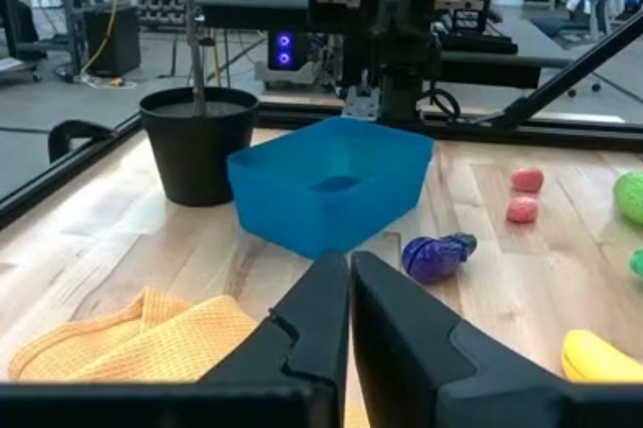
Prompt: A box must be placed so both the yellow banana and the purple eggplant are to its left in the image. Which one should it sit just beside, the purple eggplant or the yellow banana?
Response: the yellow banana

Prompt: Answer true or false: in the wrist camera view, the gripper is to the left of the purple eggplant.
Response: true

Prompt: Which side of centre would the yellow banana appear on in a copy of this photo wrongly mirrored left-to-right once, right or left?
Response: left

